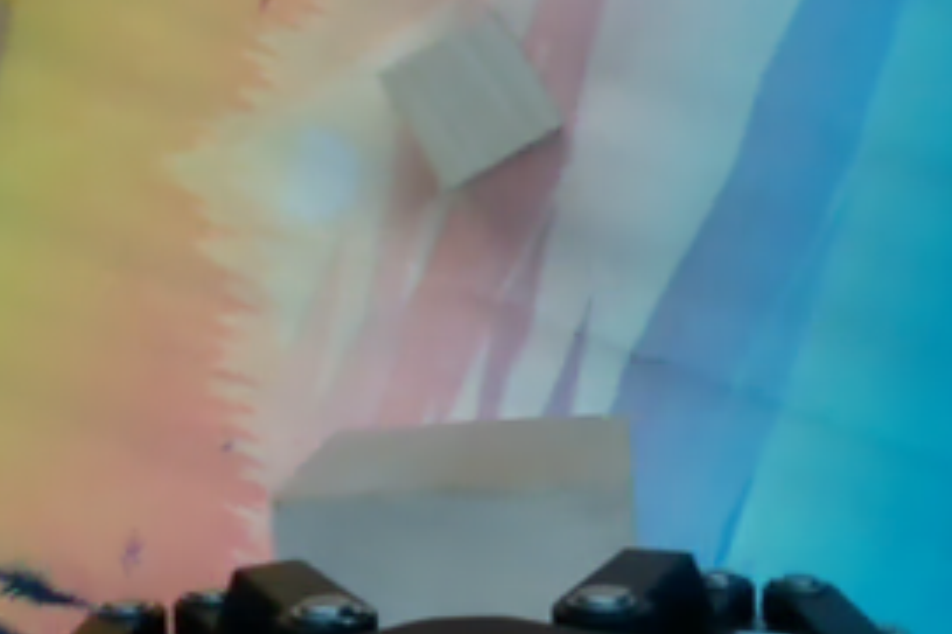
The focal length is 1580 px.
depth of the block at [467, 89]	35 centimeters
the block at [467, 89] grasp width	3 centimeters
